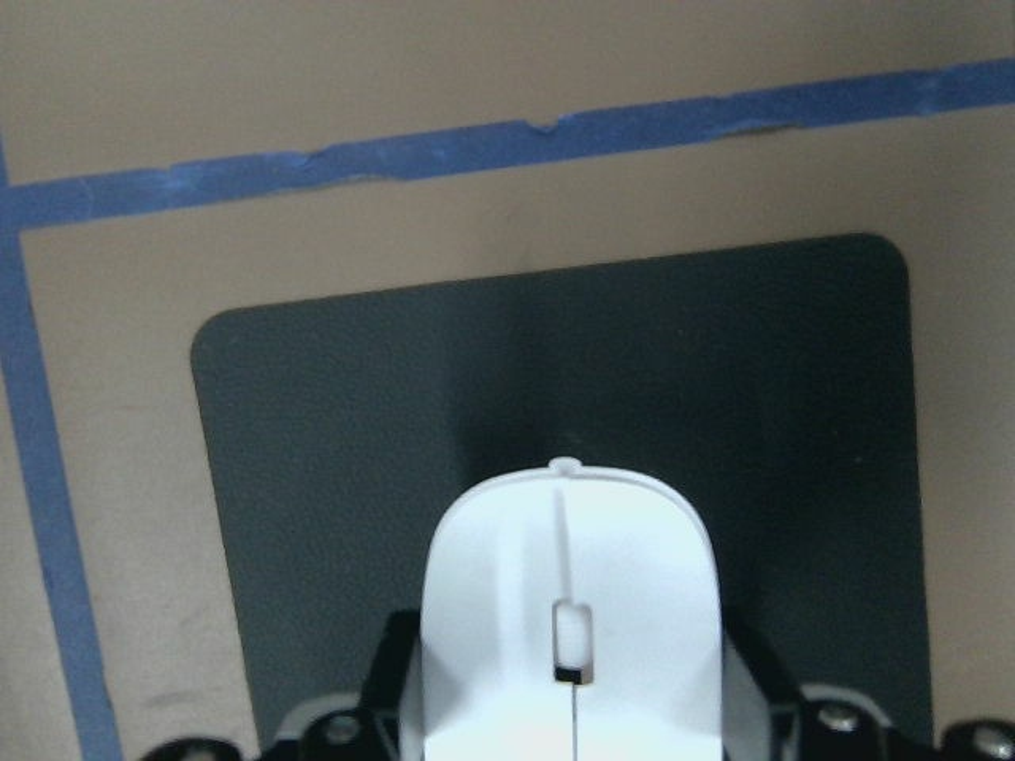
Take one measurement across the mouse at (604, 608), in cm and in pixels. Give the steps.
Real span ~ 5.5 cm
Edge pixels: (422, 608), (719, 608)
Span in pixels = 719 - 422 = 297 px
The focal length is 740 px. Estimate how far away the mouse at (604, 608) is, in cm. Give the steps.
Depth = focal length * real span / span in pixels = 740 * 5.5 / 297 = 13.7 cm
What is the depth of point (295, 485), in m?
0.18
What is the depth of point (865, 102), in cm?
16.9
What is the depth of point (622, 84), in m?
0.17
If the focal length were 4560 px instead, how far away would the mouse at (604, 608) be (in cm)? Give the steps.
Depth = focal length * real span / span in pixels = 4560 * 5.5 / 297 = 84.4 cm
